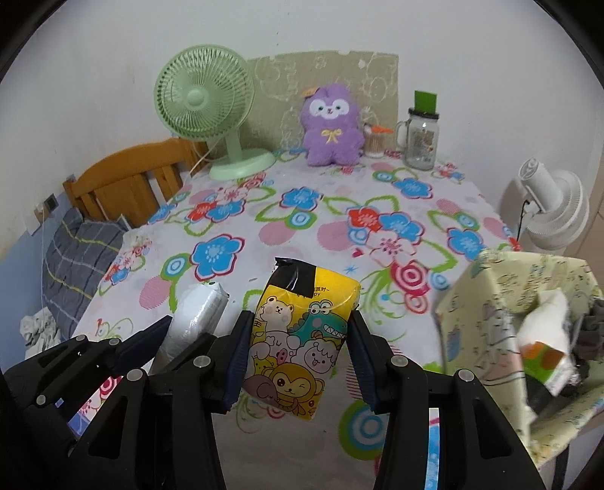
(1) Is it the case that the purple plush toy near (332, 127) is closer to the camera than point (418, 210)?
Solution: No.
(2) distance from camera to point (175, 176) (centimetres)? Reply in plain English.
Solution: 68.5 cm from the camera.
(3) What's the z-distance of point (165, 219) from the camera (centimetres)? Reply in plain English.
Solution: That's 41.4 cm.
